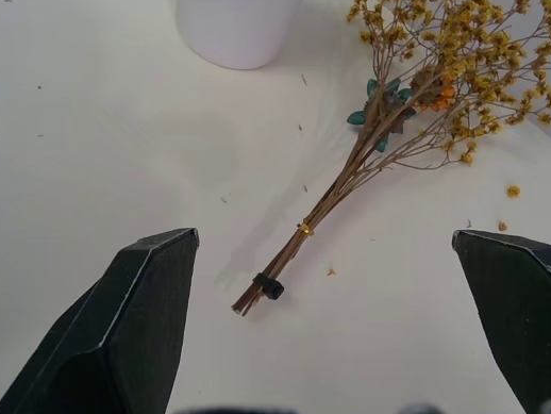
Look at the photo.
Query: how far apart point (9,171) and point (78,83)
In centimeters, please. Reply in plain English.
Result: The estimated distance from point (78,83) to point (9,171) is 7.0 cm.
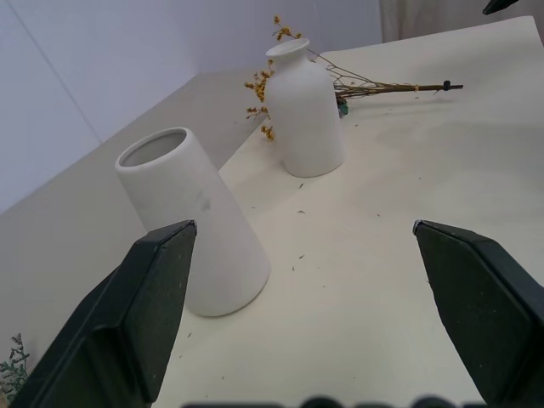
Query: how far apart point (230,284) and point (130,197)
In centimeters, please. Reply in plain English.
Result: The estimated distance from point (130,197) to point (230,284) is 9.8 cm.
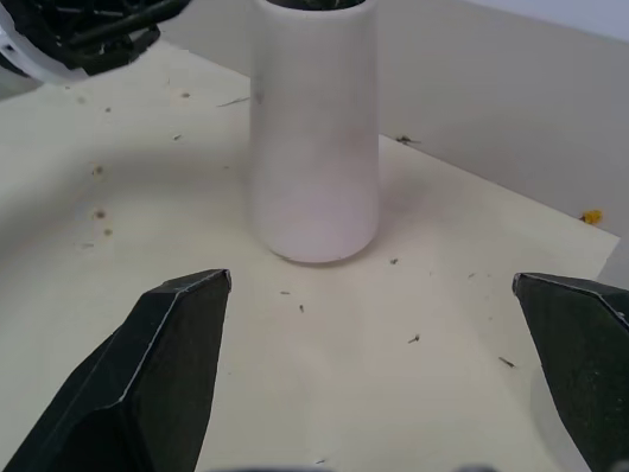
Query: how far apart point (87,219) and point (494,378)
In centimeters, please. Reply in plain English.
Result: The estimated distance from point (494,378) to point (87,219) is 26.6 cm.
